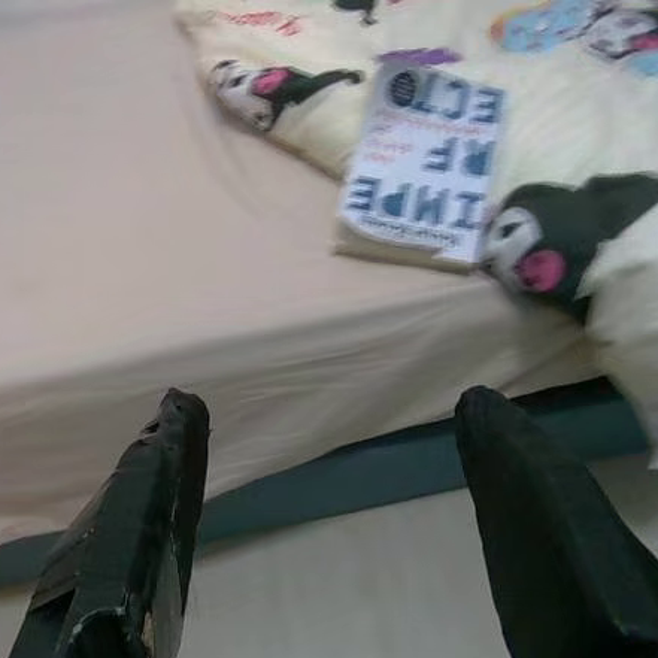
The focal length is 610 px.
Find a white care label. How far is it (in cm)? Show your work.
Pixel: (421, 164)
Opposite edges: (361, 141), (490, 179)
Size in the image = sqrt((490 - 361)^2 + (179 - 141)^2) = 134 px
Physical size ≈ 13.3 cm
Distance = focal length * physical size / size in the image = 610 * 13.3 / 134 = 60.5 cm
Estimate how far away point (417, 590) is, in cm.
82.8
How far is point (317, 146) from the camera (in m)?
0.696
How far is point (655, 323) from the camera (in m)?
0.499
